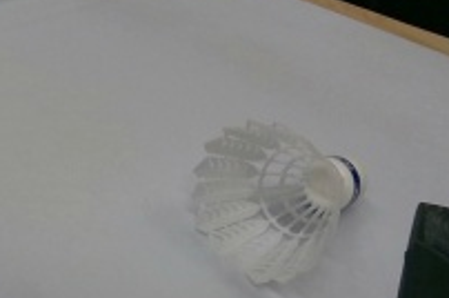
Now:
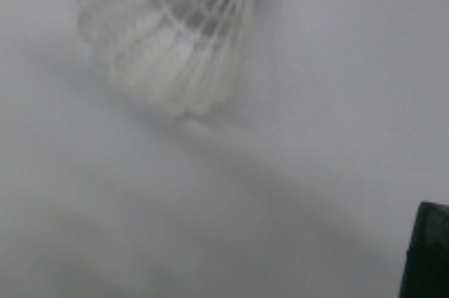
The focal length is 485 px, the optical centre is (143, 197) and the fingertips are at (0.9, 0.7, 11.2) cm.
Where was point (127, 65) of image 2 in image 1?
[224, 237]
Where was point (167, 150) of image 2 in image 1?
out of view
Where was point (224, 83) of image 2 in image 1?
[305, 264]
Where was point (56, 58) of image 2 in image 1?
[168, 223]
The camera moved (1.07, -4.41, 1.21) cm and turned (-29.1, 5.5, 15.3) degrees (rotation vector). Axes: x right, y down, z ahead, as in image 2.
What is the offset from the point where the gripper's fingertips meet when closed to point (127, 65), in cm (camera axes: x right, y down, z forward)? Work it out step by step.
Match in image 1: (224, 237)
Lens distortion: small
With the camera's turn undone = (224, 237) rotated by (29.1, -5.5, -15.3) degrees = (155, -38)
Disparity in y = -38 − 65 = -103 px
Pixels from centre = -38 − 197 = -235 px
Depth = (focal length × move down − pixels from centre × move ahead) ÷ disparity = (485 × (-4.41) − (-235) × 1.21) ÷ (-103) = (-2138.85 − (-284.35)) ÷ (-103) = -1854.5 ÷ (-103) = 18.0 cm
Right of the camera = (x − centre x) × depth ÷ focal length = (127 − 143) × 18.0 ÷ 485 = -0.6 cm
Down from the camera = (y − centre y) × depth ÷ focal length = (65 − 197) × 18.0 ÷ 485 = -4.9 cm
Offset = (right, down, depth) − fingertips = (-0.6, -4.9, 18.0) − (0.9, 0.7, 11.2) = (-1.5, -5.6, 6.8) cm
Between the fingers? no
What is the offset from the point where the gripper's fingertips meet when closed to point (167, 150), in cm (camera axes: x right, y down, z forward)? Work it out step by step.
Match in image 1: out of view, so can't triangulate
Depth ≈ 16.8 cm
Right of the camera = (x − centre x) × depth ÷ focal length = (167 − 143) × 16.8 ÷ 485 = 0.8 cm
Down from the camera = (y − centre y) × depth ÷ focal length = (150 − 197) × 16.8 ÷ 485 = -1.6 cm
Offset = (right, down, depth) − fingertips = (0.8, -1.6, 16.8) − (0.9, 0.7, 11.2) = (-0.1, -2.3, 5.6) cm
Between the fingers? no
